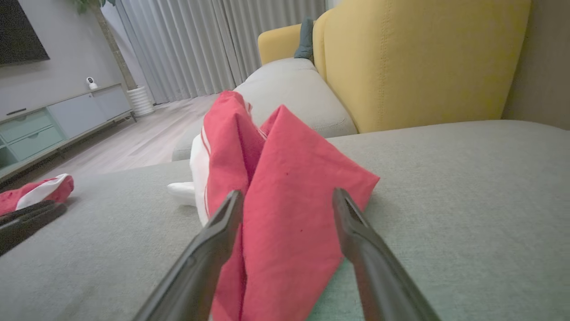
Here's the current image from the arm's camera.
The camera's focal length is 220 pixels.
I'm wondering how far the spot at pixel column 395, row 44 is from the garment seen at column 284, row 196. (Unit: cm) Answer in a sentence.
The distance separating the garment seen at column 284, row 196 and the spot at pixel column 395, row 44 is roughly 44.0 cm.
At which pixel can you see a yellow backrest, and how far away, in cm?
column 423, row 57, 44.7 cm
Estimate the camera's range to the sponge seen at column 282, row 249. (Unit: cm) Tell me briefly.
I can't spot any sponge.
